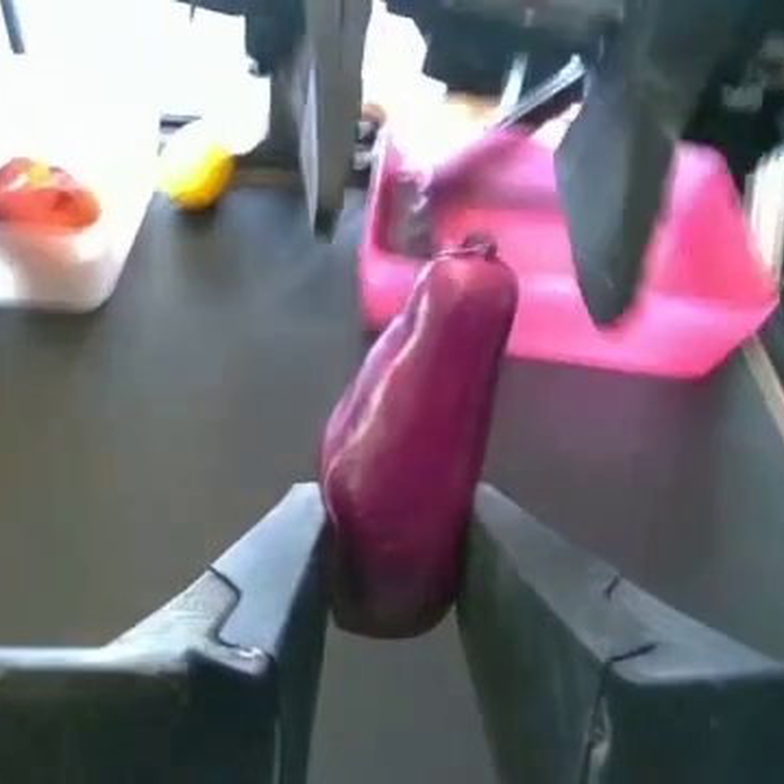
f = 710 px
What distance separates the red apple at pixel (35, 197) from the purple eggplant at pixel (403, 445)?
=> about 0.419 meters
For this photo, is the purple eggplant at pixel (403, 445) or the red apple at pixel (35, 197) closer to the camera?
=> the purple eggplant
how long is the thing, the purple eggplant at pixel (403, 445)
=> about 0.054 meters
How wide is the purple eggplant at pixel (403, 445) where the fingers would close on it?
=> about 0.021 meters
